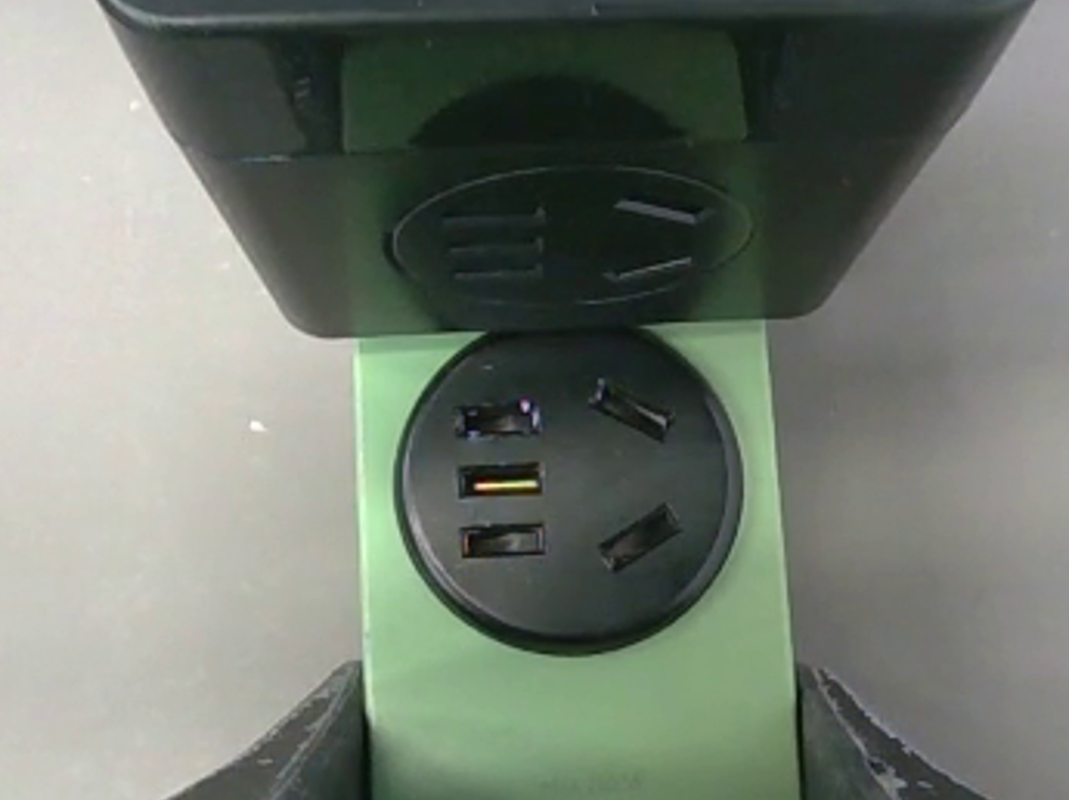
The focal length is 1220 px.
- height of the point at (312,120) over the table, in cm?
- It's 8.2 cm up.
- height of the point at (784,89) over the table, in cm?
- Its height is 8.2 cm.
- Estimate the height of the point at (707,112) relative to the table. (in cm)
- Its height is 7.9 cm.
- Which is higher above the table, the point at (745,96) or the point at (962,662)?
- The point at (745,96) is higher.
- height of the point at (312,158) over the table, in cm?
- It's 7.7 cm up.
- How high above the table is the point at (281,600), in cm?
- Its height is 0.0 cm.
